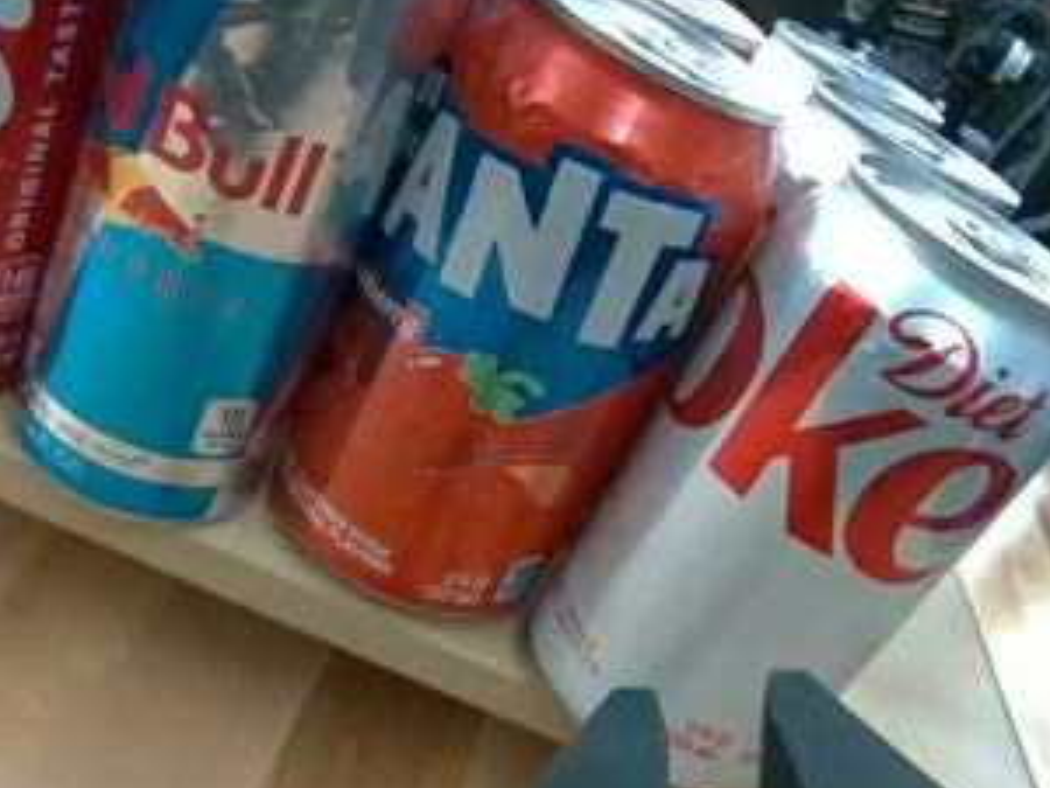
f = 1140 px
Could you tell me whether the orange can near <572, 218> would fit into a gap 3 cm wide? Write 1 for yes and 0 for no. 0
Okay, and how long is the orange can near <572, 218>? Looks like 12.7 cm.
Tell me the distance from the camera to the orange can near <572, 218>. About 19.6 cm.
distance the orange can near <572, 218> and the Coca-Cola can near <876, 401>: 6.2 cm
